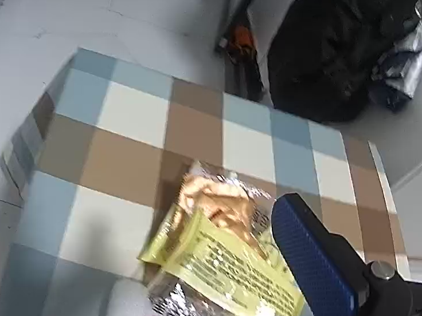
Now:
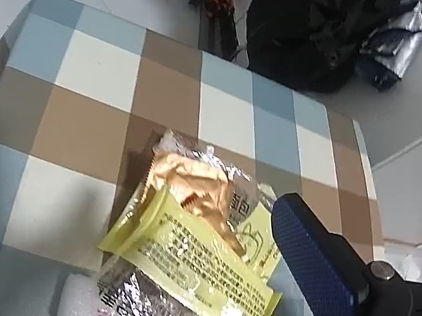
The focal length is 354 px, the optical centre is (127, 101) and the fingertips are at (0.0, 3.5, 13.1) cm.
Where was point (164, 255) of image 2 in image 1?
[202, 267]
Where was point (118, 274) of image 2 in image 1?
[166, 286]
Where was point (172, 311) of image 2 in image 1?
[214, 314]
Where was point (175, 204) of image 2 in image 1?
[207, 222]
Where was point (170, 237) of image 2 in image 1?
[206, 251]
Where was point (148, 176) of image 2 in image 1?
[180, 197]
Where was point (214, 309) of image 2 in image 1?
[250, 309]
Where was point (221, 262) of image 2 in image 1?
[252, 268]
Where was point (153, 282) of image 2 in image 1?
[195, 290]
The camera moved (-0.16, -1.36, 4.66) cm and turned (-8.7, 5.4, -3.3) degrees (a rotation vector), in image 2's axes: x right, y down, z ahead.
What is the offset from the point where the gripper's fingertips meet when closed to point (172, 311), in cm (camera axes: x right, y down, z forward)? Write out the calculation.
In image 1: (214, 314)
Lens distortion: large, but it has little effect on this depth
Corrected for the turn = (214, 314) rotated by (8.7, -5.4, 3.3) degrees = (164, 247)
Parallax in y = 247 - 311 = -64 px
Pixels from centre = 247 - 101 = 146 px
Depth = (focal length · move down - pixels from centre · move ahead) / parallax = (354 · (-1.36) - 146 · 4.66) / (-64) = (-481.44 - 680.36) / (-64) = -1161.8 / (-64) = 18.2 cm
Right of the camera ≈ 2.7 cm
Down from the camera ≈ 12.6 cm
Offset = (right, down, depth) - fingertips = (2.7, 12.6, 18.2) - (0.0, 3.5, 13.1) = (2.7, 9.1, 5.1) cm
Between the fingers? no
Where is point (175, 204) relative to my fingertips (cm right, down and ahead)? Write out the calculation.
In image 1: (207, 222)
Lens distortion: too large to triangulate
Estimated depth ≈ 19.8 cm
Right of the camera ≈ 2.8 cm
Down from the camera ≈ 6.0 cm
Offset = (right, down, depth) - fingertips = (2.8, 6.0, 19.8) - (0.0, 3.5, 13.1) = (2.8, 2.5, 6.7) cm
Between the fingers? no
